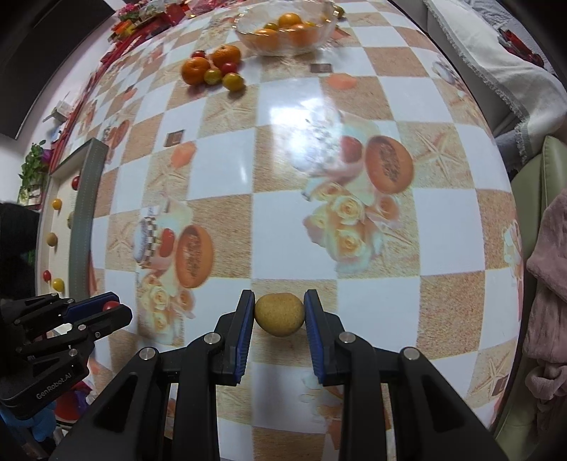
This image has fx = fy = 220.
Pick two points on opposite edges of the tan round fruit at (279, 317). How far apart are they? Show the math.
True size ~ 2.4 cm
Opposite edges: (278, 292), (280, 337)
Size in the image = sqrt((280 - 278)**2 + (337 - 292)**2) = 45 px
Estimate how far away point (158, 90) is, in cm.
22.4
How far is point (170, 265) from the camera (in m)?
0.174
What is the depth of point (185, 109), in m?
0.202
